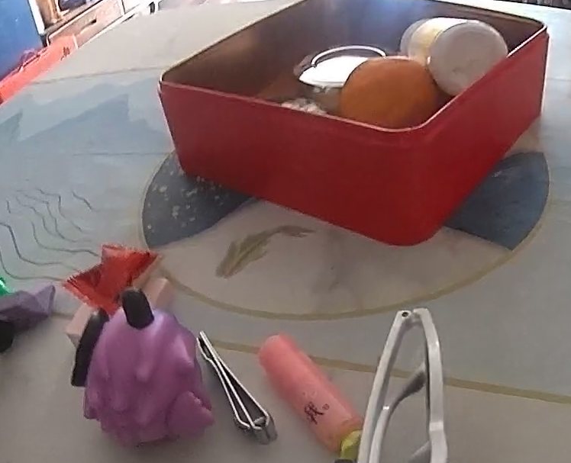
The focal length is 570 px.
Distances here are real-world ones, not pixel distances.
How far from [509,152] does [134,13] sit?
2973 mm

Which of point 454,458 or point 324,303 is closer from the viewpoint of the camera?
point 454,458

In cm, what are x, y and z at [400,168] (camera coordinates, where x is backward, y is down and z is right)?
(-24.5, -2.8, 4.9)

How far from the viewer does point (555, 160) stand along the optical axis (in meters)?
0.308

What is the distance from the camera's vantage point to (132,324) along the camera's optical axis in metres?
0.196

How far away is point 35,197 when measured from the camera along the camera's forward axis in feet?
1.268

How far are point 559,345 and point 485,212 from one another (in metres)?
0.091

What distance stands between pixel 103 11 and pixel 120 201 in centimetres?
267.0

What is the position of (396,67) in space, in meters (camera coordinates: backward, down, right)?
(-0.300, -0.091, 0.057)

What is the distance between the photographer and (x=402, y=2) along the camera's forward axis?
38.6 centimetres

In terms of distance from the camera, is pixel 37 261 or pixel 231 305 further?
pixel 37 261

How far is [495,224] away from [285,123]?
116mm

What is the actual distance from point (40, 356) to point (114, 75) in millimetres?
349

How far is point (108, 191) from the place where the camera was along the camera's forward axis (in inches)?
14.40

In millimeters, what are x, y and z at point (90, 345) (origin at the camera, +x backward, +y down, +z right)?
(-202, 39, -74)

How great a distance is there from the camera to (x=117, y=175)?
380mm

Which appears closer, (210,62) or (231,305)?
(231,305)

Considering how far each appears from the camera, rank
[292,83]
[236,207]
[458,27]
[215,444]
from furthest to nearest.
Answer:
[292,83] > [236,207] > [458,27] > [215,444]

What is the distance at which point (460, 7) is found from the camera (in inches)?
14.04

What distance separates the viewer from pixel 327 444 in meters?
0.192

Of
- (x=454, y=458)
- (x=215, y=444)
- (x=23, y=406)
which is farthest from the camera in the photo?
(x=23, y=406)

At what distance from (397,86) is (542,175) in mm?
96

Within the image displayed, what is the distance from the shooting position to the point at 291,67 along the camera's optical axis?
42.0cm
